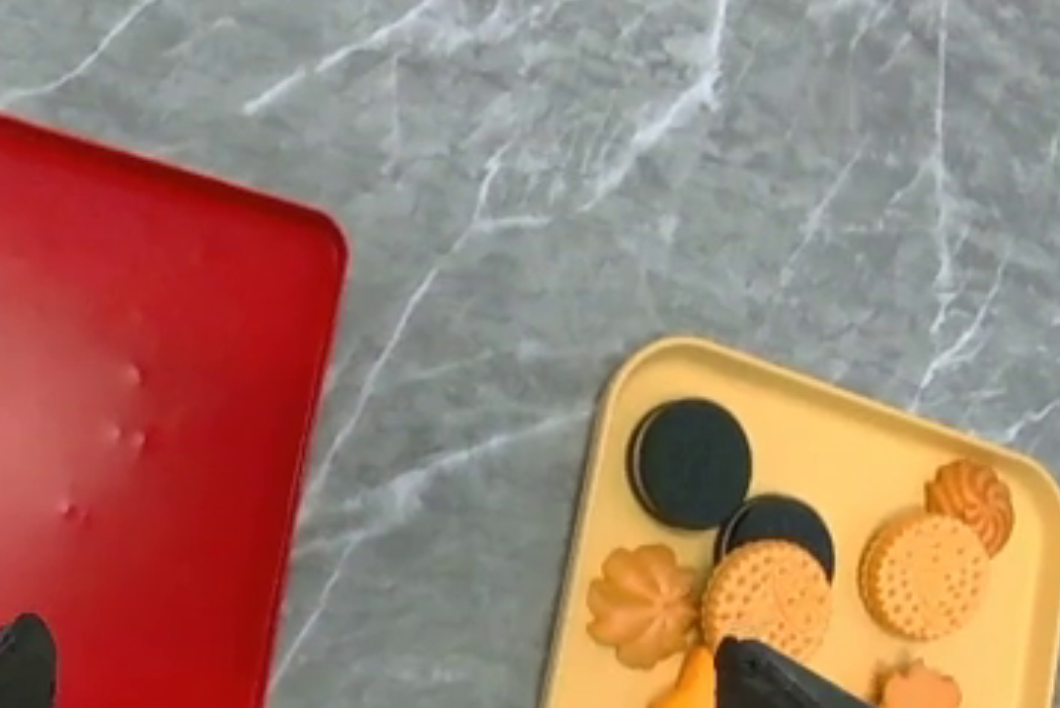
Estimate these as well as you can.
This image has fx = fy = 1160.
How distant is the orange-brown cookie near 925,564 from the orange flower cookie near 643,608? Answer: 11.9 centimetres.
would the orange flower cookie near 643,608 be more than 5 centimetres across Answer: No.
What's the minimum gripper opening that fits around the orange-brown cookie near 925,564? Answer: 4.9 centimetres.
camera to the orange flower cookie near 643,608 distance pls Answer: 39.4 centimetres.
